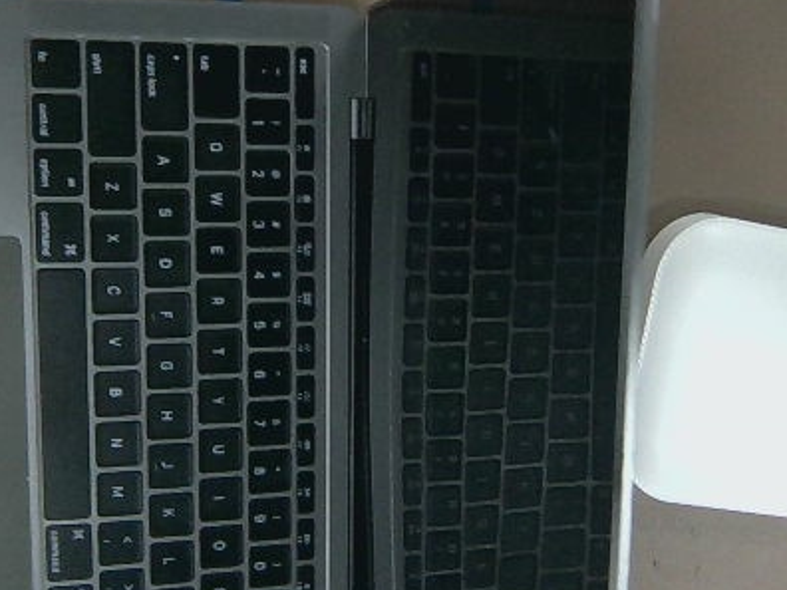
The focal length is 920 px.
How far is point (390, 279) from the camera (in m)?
0.335
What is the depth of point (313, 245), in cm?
35.9
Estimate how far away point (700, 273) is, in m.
0.385
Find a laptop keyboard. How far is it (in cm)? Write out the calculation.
Position in the image: (171, 151)
Opposite edges: (38, 358), (314, 358)
Apparent size = 314 - 38 = 276 px
Physical size ≈ 10.4 cm
Distance = focal length × physical size / apparent size = 920 × 10.4 / 276 = 34.7 cm
